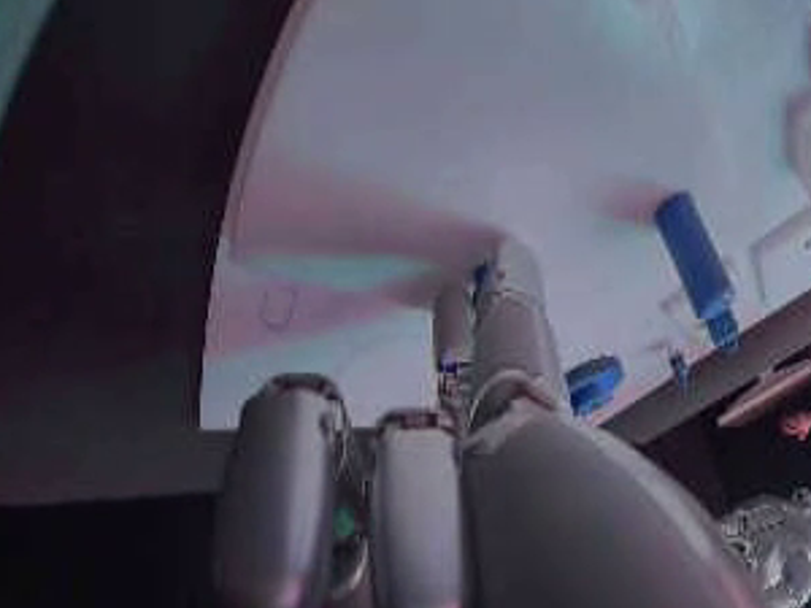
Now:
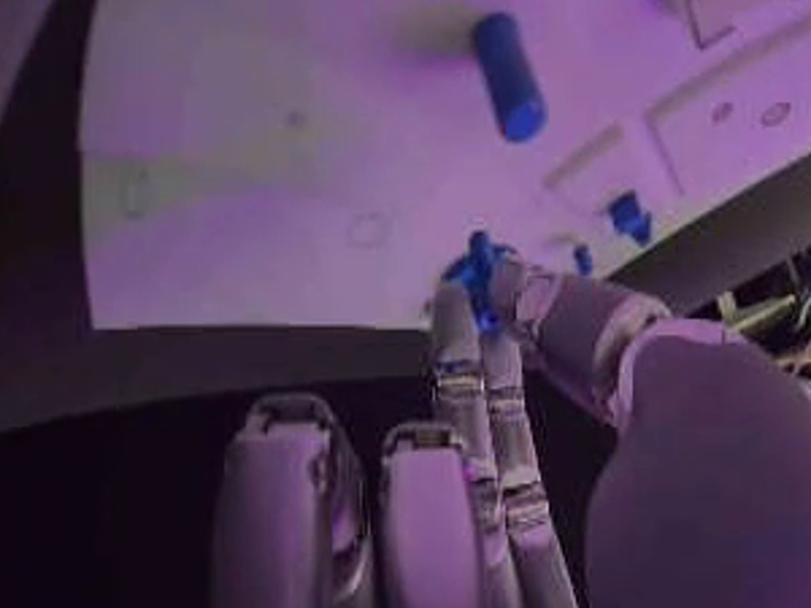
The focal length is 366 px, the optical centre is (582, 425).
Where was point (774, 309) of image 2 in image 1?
[809, 370]
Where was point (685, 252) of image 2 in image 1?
[748, 345]
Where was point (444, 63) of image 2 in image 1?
[619, 217]
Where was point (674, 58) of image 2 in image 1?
[787, 204]
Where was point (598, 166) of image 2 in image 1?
hidden
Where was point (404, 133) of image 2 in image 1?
[566, 272]
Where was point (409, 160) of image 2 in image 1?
[562, 293]
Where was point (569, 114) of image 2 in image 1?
hidden
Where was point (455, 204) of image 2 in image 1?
[586, 326]
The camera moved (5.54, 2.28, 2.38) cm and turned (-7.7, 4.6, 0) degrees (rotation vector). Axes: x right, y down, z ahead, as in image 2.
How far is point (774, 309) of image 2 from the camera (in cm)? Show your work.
In image 1: (809, 370)
Lens distortion: too large to triangulate
Depth by eye ≈ 158.8 cm
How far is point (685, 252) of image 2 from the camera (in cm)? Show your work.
In image 1: (748, 345)
Lens distortion: too large to triangulate
Depth by eye ≈ 39.4 cm
